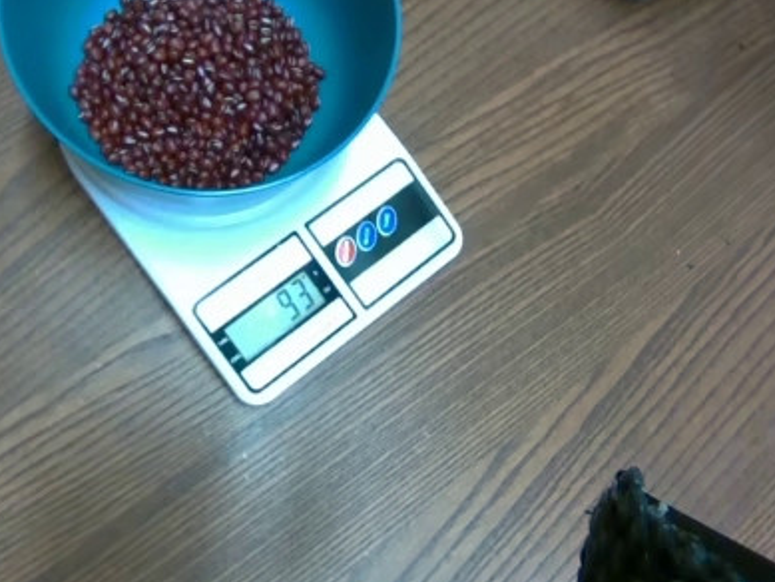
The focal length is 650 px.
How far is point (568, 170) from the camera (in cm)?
38.9
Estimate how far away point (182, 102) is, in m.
0.31
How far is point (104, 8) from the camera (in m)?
0.32
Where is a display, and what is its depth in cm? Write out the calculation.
Pixel: (297, 297)
Endpoints: (235, 346), (316, 285)
Span in pixels = sqrt((316 - 235)**2 + (346 - 285)**2) = 101 px
Physical span ~ 5.2 cm
Distance = focal length * physical span / span in pixels = 650 * 5.2 / 101 = 33.5 cm
